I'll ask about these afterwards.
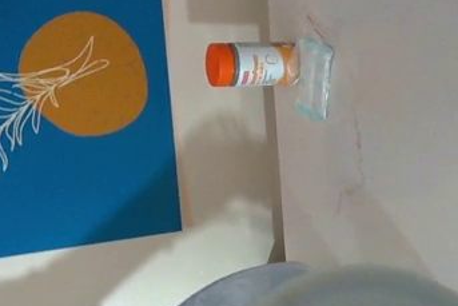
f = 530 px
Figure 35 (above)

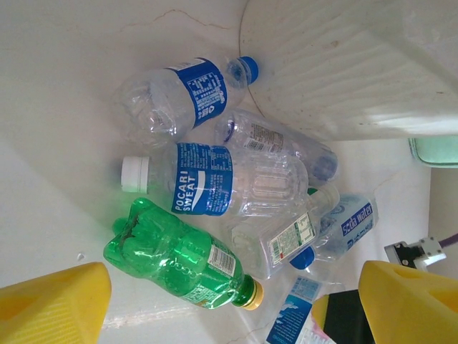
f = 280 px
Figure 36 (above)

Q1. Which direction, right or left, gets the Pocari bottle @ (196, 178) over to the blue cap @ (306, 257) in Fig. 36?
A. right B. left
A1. A

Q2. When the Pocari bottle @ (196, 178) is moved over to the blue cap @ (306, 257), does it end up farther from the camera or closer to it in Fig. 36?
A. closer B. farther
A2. B

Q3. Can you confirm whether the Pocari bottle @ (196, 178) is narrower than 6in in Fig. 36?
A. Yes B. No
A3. A

